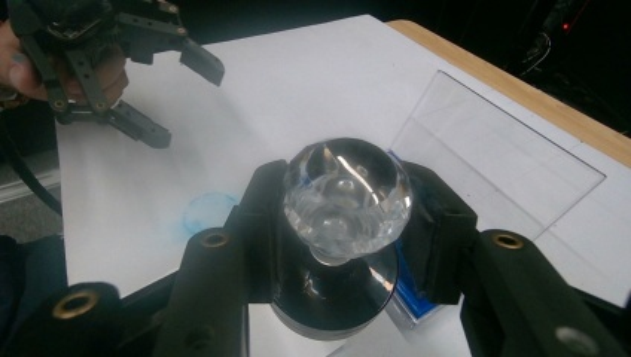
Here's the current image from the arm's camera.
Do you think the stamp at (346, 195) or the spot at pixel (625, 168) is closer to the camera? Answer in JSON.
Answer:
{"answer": "stamp at (346, 195)"}
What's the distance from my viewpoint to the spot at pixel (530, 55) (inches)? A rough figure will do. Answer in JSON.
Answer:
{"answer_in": 63}
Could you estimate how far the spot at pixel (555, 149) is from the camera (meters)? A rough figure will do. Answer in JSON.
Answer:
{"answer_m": 0.21}
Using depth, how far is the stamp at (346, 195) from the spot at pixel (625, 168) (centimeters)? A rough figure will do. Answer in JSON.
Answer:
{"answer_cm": 40}
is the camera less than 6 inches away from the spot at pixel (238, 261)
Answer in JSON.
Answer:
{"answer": true}
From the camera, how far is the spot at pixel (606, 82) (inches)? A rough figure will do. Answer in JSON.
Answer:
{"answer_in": 57}
